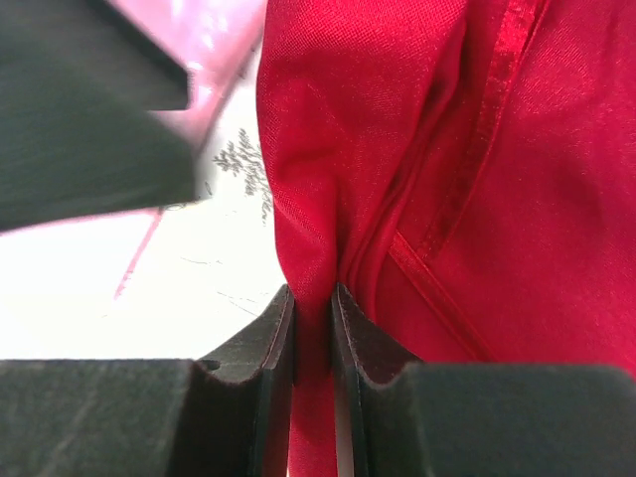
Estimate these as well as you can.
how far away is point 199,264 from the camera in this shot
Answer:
18.9 cm
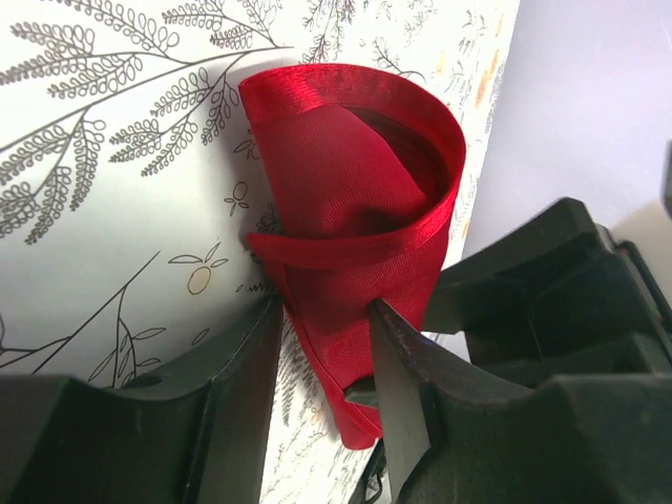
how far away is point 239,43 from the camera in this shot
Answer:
10.0 cm
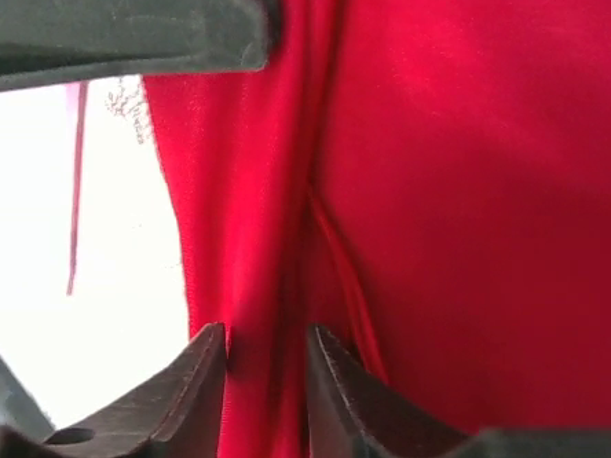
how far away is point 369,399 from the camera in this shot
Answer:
9.0 cm
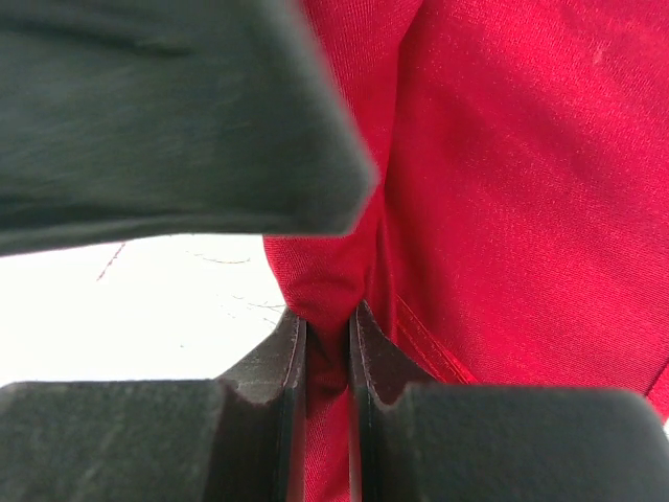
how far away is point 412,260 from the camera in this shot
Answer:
14.0 cm
